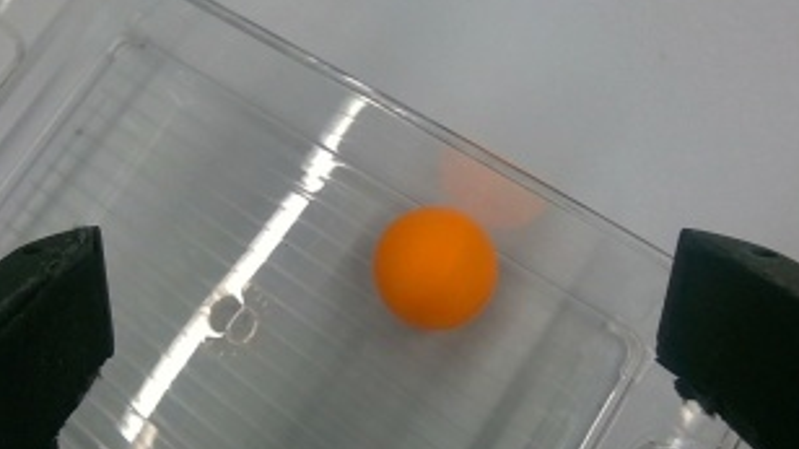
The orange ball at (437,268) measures 4 cm across.
